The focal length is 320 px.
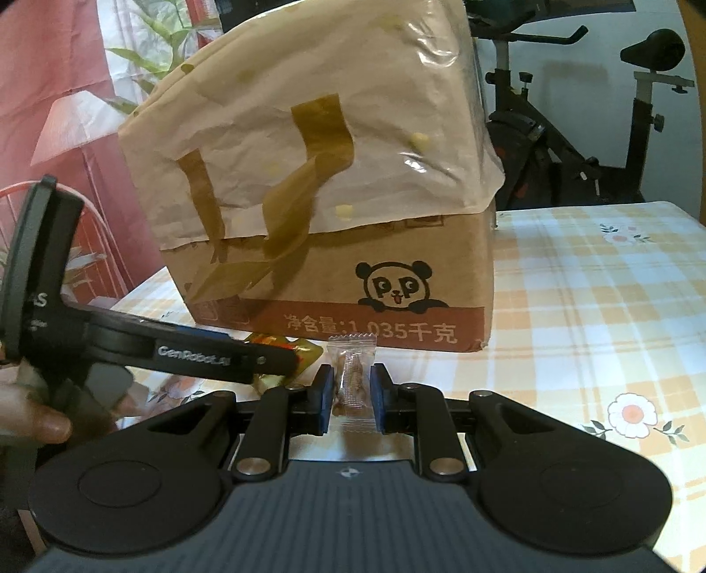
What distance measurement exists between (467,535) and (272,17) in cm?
20.4

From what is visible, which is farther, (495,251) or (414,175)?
(495,251)

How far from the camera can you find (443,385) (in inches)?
7.00

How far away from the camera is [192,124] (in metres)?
0.182

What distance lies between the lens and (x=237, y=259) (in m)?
0.225

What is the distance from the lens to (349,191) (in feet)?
0.530

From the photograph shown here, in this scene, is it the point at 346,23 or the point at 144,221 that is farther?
the point at 144,221

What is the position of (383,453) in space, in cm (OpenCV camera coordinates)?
(1.6, 8.1, 14.9)

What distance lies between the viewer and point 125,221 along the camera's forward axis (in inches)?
21.19

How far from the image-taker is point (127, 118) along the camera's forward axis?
0.696 feet

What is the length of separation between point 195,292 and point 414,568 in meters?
0.291

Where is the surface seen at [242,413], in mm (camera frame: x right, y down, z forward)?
(-30, 35, 85)

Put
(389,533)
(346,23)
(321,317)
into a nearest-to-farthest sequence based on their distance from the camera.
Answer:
(389,533) < (346,23) < (321,317)

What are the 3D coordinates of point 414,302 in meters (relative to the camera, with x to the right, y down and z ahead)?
(0.037, 0.007, 0.190)

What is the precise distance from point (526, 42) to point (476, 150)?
1.440 m

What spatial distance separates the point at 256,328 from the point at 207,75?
20.3cm

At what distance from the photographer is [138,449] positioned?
0.053 metres

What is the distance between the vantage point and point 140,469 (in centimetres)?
4.7

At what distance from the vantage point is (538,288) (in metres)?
0.227

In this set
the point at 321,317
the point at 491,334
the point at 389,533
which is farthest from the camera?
the point at 321,317

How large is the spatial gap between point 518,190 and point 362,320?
3.998 ft

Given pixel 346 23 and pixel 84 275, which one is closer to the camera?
pixel 346 23

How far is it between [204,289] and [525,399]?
257 mm
